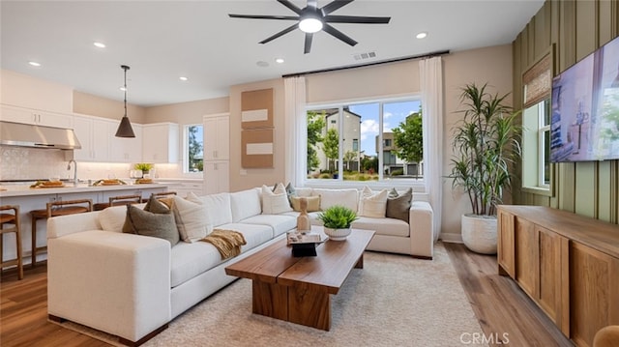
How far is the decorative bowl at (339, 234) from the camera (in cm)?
265.2
